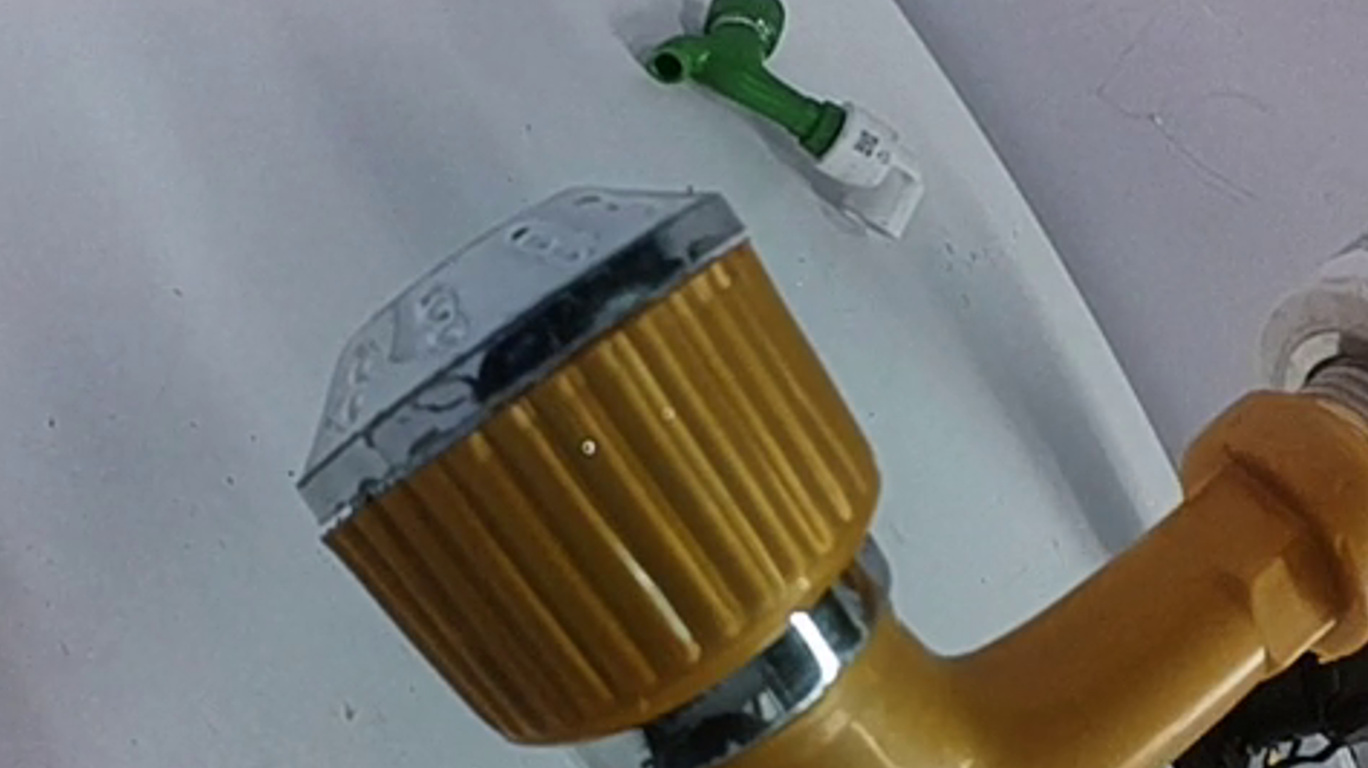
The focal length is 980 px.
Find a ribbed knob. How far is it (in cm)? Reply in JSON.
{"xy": [627, 532], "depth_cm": 5.9}
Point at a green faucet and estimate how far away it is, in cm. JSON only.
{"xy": [743, 30], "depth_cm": 43.8}
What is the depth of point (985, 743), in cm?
7.6
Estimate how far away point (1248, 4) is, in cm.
54.5
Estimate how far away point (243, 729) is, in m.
0.22
